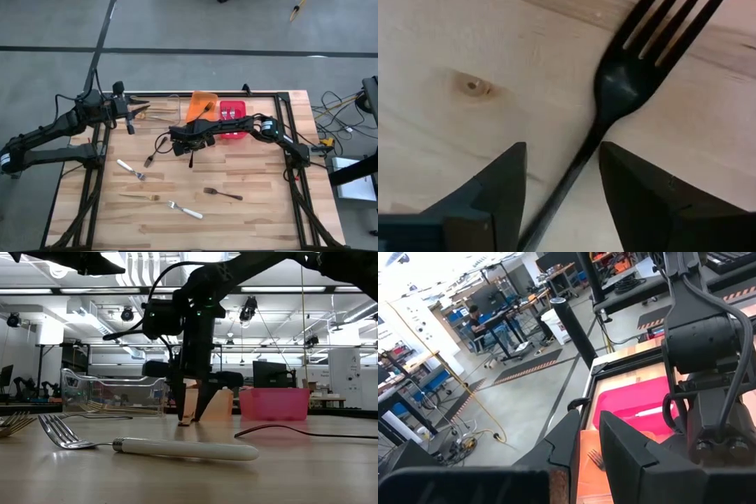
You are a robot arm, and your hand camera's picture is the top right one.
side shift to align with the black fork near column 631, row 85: 19 millimetres right
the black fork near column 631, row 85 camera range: 94 millimetres
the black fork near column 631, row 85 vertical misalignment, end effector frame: 30 millimetres up
